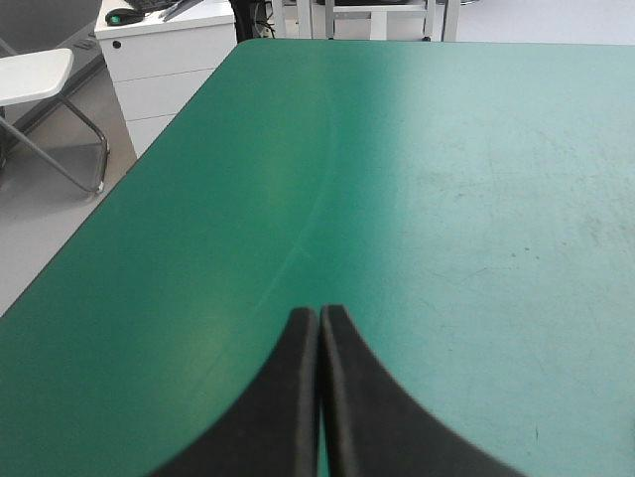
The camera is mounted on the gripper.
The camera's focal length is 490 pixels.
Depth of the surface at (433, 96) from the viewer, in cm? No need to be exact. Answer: ~59 centimetres.
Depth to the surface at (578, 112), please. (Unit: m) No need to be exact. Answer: ~0.55 metres.
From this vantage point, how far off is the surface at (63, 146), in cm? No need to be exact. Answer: ~209 centimetres.
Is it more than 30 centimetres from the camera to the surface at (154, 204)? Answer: Yes.
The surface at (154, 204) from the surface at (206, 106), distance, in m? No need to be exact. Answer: ~0.19 metres.
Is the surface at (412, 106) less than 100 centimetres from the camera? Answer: Yes.
